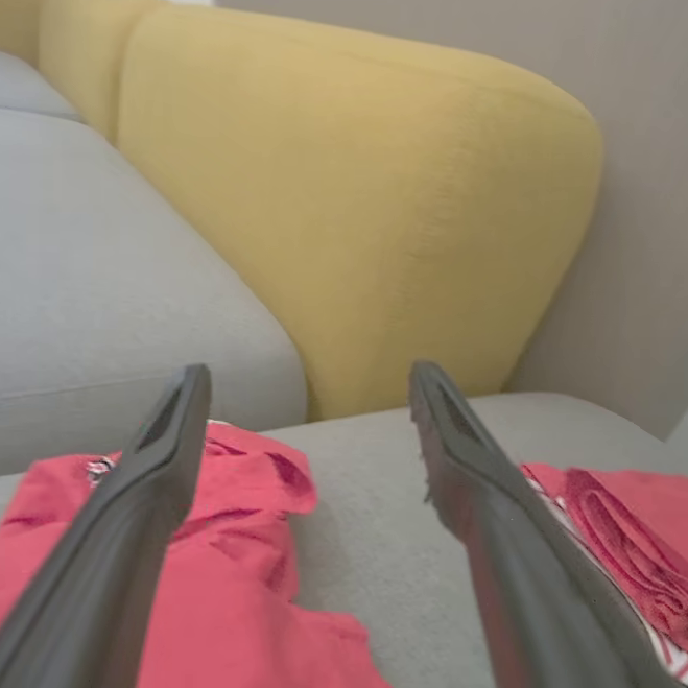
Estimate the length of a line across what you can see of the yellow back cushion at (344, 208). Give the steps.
True span ≈ 45.1 cm
Edge pixels: (310, 394), (377, 36)
Span in pixels = √((377 - 310)² + (394 - 36)²) = 364 px
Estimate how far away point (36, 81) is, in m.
1.670
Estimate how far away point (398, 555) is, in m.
0.304
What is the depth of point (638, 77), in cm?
60.4
